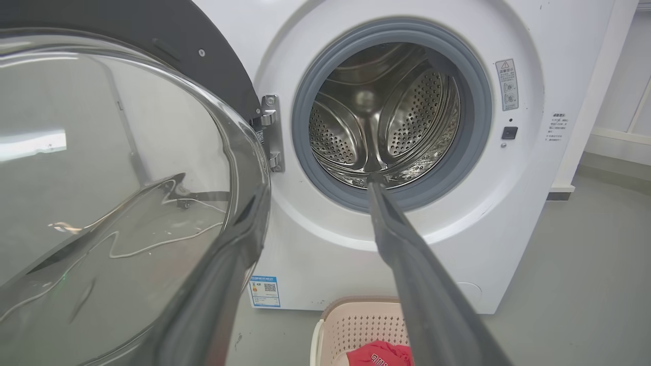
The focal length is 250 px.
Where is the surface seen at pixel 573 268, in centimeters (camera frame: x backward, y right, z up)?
(-74.8, 79.8, -29.1)

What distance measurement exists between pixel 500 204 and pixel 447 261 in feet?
0.528

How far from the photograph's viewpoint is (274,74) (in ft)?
1.347

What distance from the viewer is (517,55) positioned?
0.370 metres

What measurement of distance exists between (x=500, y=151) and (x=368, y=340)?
1.583 ft

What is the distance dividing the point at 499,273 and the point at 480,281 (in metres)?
0.044

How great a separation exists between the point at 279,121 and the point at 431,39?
0.894ft

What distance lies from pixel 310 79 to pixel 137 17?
9.47 inches

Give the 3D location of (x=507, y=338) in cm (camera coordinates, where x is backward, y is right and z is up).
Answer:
(-56.4, 43.7, -38.3)

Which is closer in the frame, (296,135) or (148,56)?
(148,56)

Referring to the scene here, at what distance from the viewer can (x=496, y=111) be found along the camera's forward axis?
0.411 metres

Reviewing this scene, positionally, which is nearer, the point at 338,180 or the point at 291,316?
the point at 338,180

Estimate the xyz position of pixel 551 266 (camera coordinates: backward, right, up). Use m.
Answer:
(-0.766, 0.735, -0.287)

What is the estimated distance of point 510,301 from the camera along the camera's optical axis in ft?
2.181

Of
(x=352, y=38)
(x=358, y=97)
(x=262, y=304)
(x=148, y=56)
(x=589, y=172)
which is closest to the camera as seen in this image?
(x=148, y=56)

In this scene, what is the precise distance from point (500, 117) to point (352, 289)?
0.465 m

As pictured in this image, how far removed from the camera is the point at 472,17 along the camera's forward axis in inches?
13.89

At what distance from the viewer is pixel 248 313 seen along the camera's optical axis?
0.657 m

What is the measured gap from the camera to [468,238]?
50.0 cm

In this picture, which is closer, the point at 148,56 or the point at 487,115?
the point at 148,56

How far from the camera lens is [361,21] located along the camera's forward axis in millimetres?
369

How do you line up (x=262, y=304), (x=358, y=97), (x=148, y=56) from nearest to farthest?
(x=148, y=56)
(x=262, y=304)
(x=358, y=97)

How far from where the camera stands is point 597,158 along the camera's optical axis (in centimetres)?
137.2
